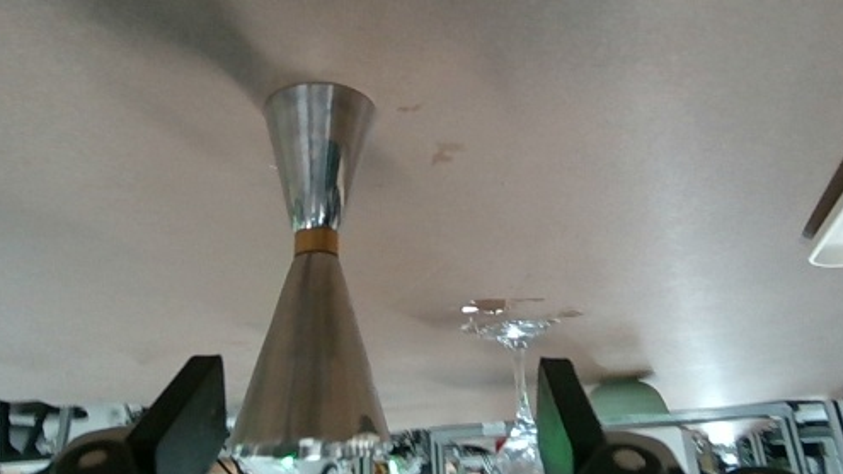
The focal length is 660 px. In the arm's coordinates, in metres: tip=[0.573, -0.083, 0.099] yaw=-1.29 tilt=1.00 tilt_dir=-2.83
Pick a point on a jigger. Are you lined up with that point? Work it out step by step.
Jigger: at (309, 285)
Where the gripper would land if lowered straight down: (366, 59)
Gap right in the image ≈ -0.021 m
Gap up in the image ≈ -0.021 m
Image right, in the arm's axes = (cos(yaw), sin(yaw)) = (cos(-1.29), sin(-1.29)) = (0.277, -0.961)
Image up, in the arm's axes = (-sin(yaw), cos(yaw)) = (0.961, 0.277)
Move = gap right × image right + gap up × image up = -0.021 × (0.277, -0.961) + (-0.021) × (0.961, 0.277) = (-0.026, 0.014) m
Target = tip + move = (0.573, -0.083) + (-0.026, 0.014) = (0.547, -0.069) m
Length of the move = √((-0.026)² + 0.014²) = 0.030 m
Lined up (within 0.02 m)? 0.030 ≥ 0.02, so no
